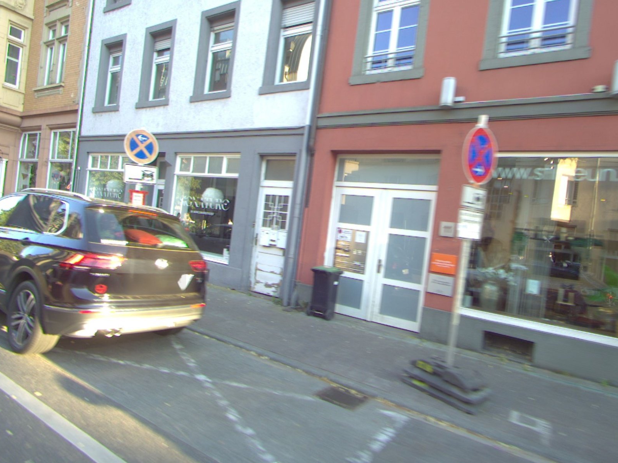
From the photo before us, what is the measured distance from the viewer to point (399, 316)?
6.77 meters

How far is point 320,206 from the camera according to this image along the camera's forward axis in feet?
24.7

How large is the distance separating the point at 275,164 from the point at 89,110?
773 cm

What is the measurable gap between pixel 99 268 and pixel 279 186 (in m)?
4.99

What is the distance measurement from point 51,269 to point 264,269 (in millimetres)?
4979

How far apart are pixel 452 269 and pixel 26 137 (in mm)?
16930

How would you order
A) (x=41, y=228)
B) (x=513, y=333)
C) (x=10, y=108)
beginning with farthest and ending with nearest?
(x=10, y=108), (x=513, y=333), (x=41, y=228)

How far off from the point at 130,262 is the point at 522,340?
17.2ft

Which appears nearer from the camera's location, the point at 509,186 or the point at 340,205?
the point at 340,205

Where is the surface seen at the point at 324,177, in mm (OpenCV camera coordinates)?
(313, -1018, 7502)

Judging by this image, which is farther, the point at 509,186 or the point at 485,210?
the point at 509,186

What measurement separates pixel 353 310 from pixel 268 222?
9.36 ft

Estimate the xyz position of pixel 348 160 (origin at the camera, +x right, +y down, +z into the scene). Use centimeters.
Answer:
(80, -138, 768)

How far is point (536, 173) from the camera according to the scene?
632 cm

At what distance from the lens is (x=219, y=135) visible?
926cm

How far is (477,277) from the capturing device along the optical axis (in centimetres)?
637

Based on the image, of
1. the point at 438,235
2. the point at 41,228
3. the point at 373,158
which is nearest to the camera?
the point at 41,228

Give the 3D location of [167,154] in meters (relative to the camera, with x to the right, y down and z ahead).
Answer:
(-3.71, -1.96, 10.36)

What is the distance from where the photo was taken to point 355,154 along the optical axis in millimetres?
7471

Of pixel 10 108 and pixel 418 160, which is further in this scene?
pixel 10 108

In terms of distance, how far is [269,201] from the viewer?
9044mm

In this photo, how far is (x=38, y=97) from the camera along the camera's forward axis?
48.9 feet

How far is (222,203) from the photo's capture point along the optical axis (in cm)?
952
